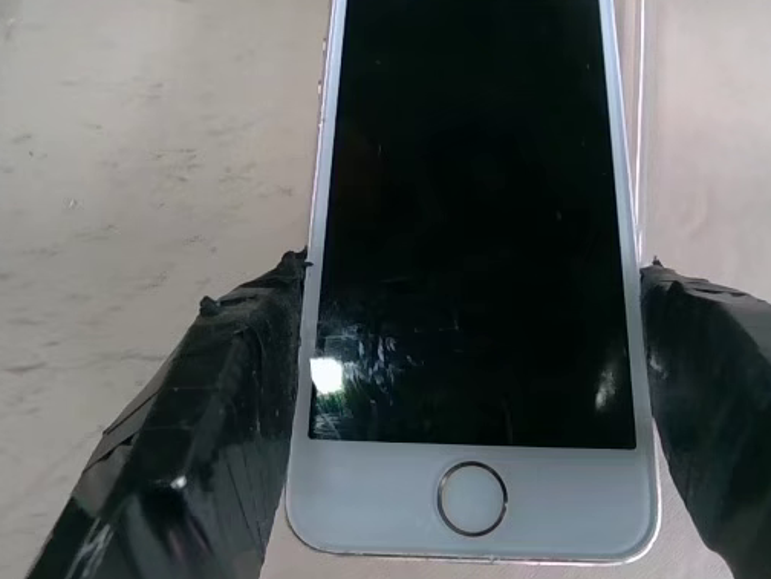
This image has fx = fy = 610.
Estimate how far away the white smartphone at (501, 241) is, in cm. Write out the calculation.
Actual size ≈ 5.4 cm
Endpoints: (310, 233), (635, 247)
Size in pixels = √((635 - 310)² + (247 - 233)²) = 325 px
Depth = focal length × actual size / size in pixels = 610 × 5.4 / 325 = 10.1 cm
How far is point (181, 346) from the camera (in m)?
0.071
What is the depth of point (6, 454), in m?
0.111
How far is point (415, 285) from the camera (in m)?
0.098
